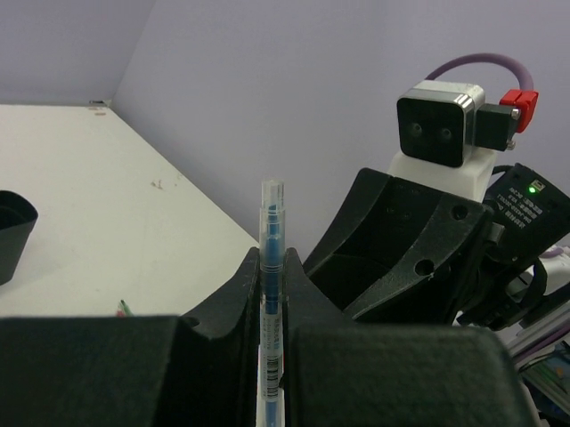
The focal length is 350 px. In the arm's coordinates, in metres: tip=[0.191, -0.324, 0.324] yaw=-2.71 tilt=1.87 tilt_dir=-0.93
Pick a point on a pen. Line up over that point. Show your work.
Pen: at (273, 326)
Where the gripper would land: below the image
Error right in the image ≈ 0.011 m
Error up in the image ≈ -0.014 m (measured parallel to the ground, though from here the point appears above the landing spot)
Image right, in the arm's axes = (cos(yaw), sin(yaw)) = (cos(-2.71), sin(-2.71)) = (-0.908, -0.418)
Image up, in the arm's axes = (-sin(yaw), cos(yaw)) = (0.418, -0.908)
Move = error right × image right + error up × image up = 0.011 × (-0.908, -0.418) + (-0.014) × (0.418, -0.908) = (-0.016, 0.008) m
Target = tip + move = (0.191, -0.324) + (-0.016, 0.008) = (0.175, -0.316) m
Length of the move = √((-0.016)² + 0.008²) = 0.018 m
Lined up before moving (within 0.02 m)? 0.018 < 0.02, so yes
